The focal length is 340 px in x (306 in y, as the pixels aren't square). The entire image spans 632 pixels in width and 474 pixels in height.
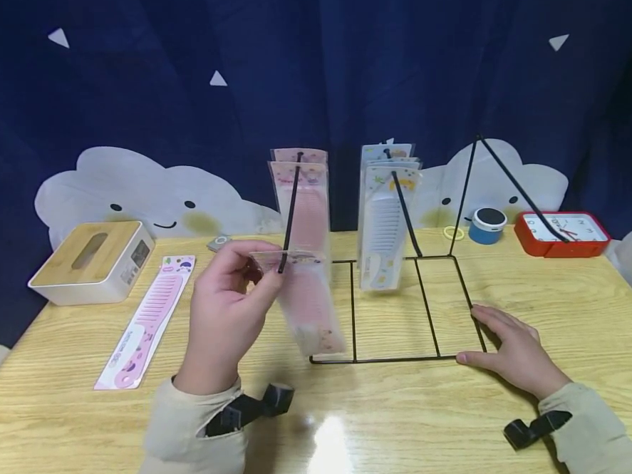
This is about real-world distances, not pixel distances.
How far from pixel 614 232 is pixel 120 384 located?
83.5 centimetres

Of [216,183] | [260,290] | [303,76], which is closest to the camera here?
[260,290]

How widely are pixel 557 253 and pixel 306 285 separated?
19.65 inches

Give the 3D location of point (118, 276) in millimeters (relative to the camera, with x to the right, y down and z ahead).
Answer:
(-322, 72, 617)

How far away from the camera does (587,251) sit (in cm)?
56.4

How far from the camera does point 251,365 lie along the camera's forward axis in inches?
19.90

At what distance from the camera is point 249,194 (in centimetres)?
64.0

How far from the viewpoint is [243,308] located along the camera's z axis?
29.6 centimetres

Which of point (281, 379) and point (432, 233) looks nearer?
point (281, 379)

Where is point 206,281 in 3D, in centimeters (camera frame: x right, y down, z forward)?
(-9.0, 4.2, 30.4)

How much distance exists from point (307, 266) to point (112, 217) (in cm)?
52.6

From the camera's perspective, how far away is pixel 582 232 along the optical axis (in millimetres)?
588

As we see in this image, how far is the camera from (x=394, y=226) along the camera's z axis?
1.403 ft

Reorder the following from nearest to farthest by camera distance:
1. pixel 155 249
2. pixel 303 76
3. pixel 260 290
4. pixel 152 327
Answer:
pixel 260 290, pixel 303 76, pixel 152 327, pixel 155 249

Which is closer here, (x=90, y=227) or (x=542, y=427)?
(x=542, y=427)

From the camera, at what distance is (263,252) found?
1.012 ft

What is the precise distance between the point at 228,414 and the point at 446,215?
1.706 feet

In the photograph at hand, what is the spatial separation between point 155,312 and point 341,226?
14.06 inches

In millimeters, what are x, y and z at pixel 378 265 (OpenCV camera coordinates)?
(91, 47, 493)

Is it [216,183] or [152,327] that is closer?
[152,327]

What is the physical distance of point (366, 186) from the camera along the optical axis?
0.385 meters

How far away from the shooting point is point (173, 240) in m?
0.735

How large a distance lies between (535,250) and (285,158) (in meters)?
0.493
